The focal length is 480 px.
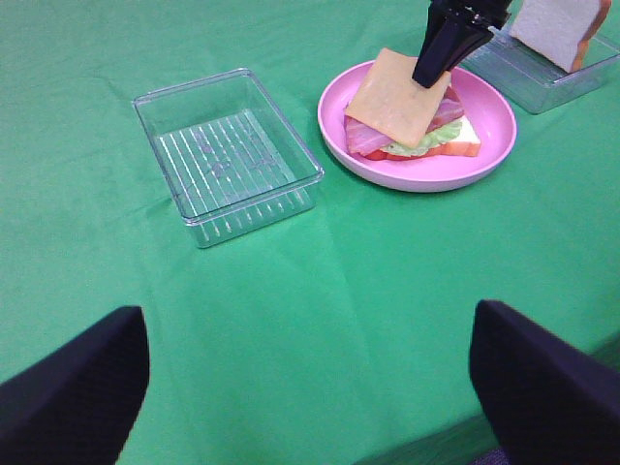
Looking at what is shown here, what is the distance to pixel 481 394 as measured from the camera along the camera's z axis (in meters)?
0.12

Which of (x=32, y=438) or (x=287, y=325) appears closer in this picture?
(x=32, y=438)

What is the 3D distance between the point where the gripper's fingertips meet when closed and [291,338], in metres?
0.27

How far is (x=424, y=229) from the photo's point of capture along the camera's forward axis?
455 mm

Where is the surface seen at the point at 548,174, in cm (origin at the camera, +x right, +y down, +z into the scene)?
(25.1, -3.8, 50.3)

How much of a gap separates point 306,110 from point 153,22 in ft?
0.98

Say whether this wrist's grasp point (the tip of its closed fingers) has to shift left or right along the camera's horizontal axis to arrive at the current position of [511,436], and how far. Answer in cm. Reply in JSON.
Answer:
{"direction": "right", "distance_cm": 4.3}

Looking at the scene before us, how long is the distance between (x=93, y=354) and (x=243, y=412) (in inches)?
11.04

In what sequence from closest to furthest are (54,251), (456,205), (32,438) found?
(32,438) → (54,251) → (456,205)

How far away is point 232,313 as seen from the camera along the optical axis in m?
0.40

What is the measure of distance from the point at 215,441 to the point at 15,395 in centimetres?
28.8

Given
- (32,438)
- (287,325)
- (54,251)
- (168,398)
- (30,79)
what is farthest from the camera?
(30,79)

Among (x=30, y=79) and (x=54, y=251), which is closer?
(x=54, y=251)

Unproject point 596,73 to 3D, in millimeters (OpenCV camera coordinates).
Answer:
(337, -162, 565)

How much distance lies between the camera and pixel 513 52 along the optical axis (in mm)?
650

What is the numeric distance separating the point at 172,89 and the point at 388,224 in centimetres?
27.3

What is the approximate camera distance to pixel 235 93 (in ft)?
1.80

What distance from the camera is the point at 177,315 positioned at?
1.297 ft

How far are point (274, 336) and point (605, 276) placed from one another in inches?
11.59

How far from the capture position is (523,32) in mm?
652

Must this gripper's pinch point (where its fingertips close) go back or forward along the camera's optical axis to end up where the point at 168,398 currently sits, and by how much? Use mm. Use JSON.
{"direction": "forward", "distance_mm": 232}

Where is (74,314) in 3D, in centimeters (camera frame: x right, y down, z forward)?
(-19.2, 8.5, 39.6)

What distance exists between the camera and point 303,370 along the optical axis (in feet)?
1.20

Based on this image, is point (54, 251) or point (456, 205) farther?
point (456, 205)

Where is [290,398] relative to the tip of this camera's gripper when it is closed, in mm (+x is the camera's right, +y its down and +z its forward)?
(-13, 106, 232)

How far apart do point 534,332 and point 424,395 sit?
28.2cm

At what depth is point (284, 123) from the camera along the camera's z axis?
48.0 cm
